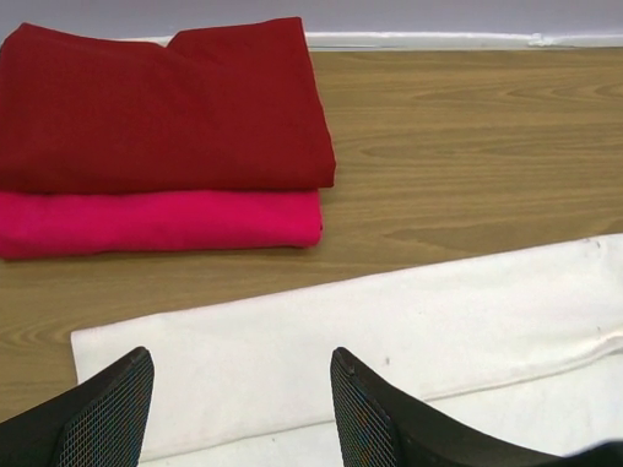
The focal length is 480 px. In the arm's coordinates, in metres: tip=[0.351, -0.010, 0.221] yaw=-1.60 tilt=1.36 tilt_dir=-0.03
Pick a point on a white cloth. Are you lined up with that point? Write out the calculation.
White cloth: pixel (524, 342)
Going straight down, the gripper lands at: (248, 464)
Error right in the picture: about 0.210 m
Error up in the picture: about 0.086 m
Picture right, in the arm's axes = (cos(yaw), sin(yaw)) = (cos(-1.60), sin(-1.60)) = (-0.029, -1.000)
Picture up, in the arm's axes = (-sin(yaw), cos(yaw)) = (1.000, -0.029)
Move = error right * picture right + error up * picture up = 0.210 * (-0.029, -1.000) + 0.086 * (1.000, -0.029) = (0.080, -0.212) m
Goal = tip + move = (0.351, -0.010) + (0.080, -0.212) = (0.431, -0.222) m
Distance to move = sqrt(0.080^2 + (-0.212)^2) = 0.227 m
Lined up (within 0.02 m)? 0.227 >= 0.02, so no
